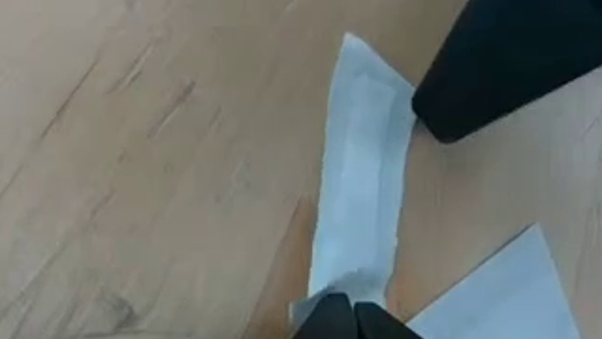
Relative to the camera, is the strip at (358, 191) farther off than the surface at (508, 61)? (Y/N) Y
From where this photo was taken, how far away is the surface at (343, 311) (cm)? 9.9 centimetres
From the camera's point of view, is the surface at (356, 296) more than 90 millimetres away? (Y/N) Y
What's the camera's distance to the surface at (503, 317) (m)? 0.146 metres
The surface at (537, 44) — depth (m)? 0.095 metres
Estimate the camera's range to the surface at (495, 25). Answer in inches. 3.9 inches
